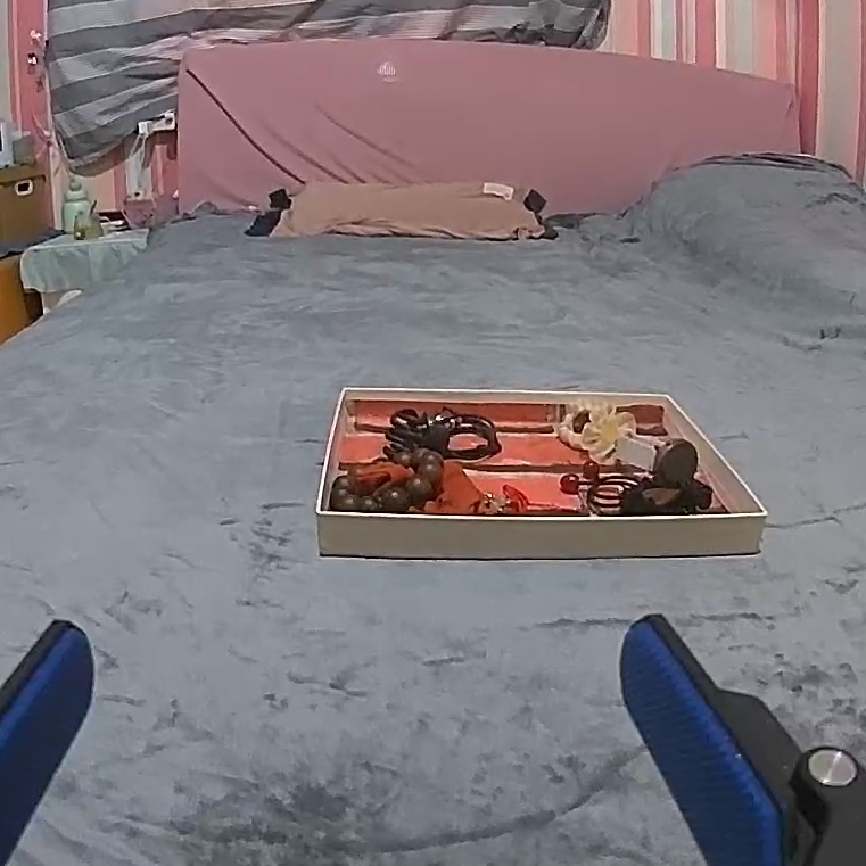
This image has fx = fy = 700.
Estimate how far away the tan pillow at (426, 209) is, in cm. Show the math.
Physical size ≈ 67.7 cm
Opposite edges: (287, 207), (533, 212)
Size in the image = √((533 − 287)² + (212 − 207)²) = 246 px
Distance = focal length × physical size ÷ size in the image = 700 × 67.7 ÷ 246 = 192.6 cm
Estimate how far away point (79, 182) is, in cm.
215.7
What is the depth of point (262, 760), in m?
0.314
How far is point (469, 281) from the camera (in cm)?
122.3
